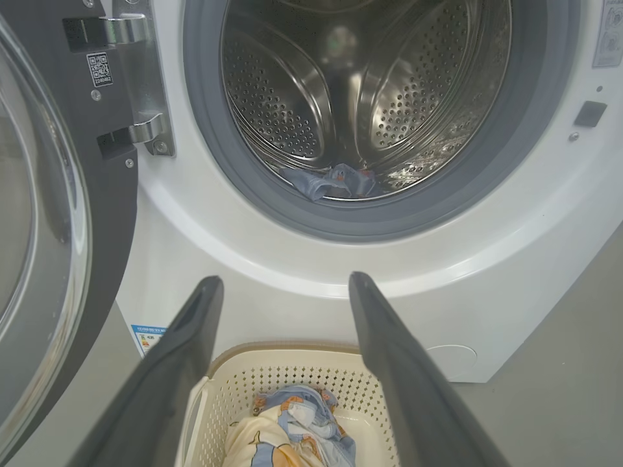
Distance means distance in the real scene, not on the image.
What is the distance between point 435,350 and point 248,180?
321mm

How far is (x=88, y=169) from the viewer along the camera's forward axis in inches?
7.43

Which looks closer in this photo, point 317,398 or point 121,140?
point 121,140

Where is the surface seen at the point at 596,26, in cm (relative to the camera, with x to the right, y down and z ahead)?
(19.1, -13.9, 20.8)

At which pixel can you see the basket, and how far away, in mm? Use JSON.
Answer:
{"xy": [295, 372], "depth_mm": 418}

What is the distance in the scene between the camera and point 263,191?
0.321 meters

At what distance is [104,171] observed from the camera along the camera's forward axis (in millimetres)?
205

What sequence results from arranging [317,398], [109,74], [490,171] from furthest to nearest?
[317,398] > [490,171] > [109,74]

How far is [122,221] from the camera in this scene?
230mm

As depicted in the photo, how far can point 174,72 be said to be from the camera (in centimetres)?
23.3

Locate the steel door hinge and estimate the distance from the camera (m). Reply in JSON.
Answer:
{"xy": [139, 78], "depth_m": 0.217}

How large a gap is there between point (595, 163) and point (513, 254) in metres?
0.104

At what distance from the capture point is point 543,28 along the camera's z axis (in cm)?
22.1

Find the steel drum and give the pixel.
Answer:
(360, 83)

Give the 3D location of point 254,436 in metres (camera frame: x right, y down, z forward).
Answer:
(-0.063, 0.224, 0.351)

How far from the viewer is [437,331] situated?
40.0 centimetres

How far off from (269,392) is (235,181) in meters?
0.282

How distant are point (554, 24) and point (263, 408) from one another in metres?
0.465

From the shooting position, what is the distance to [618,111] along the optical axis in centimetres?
24.0

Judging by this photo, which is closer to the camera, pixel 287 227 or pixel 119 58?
pixel 119 58
